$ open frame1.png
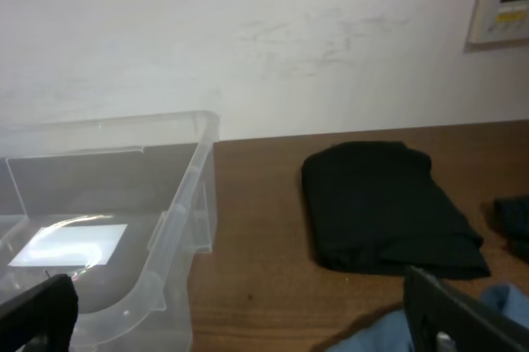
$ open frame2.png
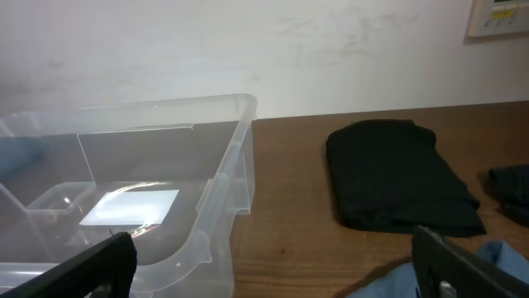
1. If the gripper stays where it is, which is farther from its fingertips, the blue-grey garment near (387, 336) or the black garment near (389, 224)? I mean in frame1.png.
The black garment.
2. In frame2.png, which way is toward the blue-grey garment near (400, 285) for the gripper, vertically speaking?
Down.
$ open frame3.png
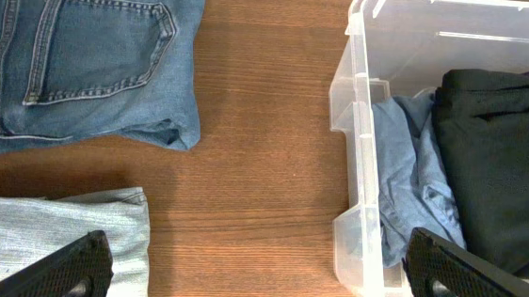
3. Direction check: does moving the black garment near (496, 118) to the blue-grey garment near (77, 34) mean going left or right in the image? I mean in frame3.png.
Left.
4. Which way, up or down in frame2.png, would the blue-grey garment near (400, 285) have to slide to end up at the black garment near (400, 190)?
Up.
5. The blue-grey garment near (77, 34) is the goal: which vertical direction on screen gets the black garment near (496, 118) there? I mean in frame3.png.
Up.
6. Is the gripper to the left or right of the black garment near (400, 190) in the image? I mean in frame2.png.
Left.
